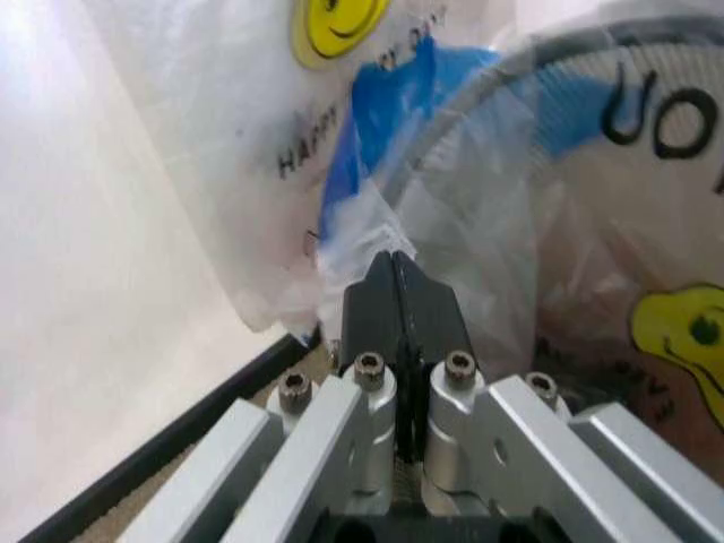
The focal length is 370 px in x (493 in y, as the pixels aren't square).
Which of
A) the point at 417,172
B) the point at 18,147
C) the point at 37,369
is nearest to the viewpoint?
the point at 417,172

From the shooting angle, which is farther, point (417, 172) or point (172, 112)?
point (172, 112)

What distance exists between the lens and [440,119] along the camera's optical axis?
168mm

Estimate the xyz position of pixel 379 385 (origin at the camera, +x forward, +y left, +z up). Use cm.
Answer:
(8.9, -0.4, -2.0)

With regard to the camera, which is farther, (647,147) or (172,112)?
(172,112)

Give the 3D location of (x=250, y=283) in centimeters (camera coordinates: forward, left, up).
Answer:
(31.0, 9.4, -0.6)

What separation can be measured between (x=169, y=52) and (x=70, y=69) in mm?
100

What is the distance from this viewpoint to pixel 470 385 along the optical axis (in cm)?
8.9

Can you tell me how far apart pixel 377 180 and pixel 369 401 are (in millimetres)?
96

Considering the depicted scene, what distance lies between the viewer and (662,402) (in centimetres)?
23.9

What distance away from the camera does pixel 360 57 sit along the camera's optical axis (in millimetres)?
314

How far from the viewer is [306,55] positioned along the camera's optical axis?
0.895ft

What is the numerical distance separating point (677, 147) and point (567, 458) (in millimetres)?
179

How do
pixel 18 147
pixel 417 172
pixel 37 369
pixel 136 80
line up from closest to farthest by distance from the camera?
pixel 417 172 → pixel 136 80 → pixel 18 147 → pixel 37 369

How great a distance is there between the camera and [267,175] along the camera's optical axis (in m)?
0.283

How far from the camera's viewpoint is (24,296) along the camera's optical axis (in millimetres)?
316

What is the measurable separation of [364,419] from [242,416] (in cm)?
2.6

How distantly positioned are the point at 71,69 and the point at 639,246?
1.240 feet

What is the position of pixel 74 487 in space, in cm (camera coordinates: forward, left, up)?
(46.0, 36.5, -20.2)

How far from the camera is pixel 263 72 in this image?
0.835 feet

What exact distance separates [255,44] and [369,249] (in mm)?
158

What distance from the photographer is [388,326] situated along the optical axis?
10.6 cm
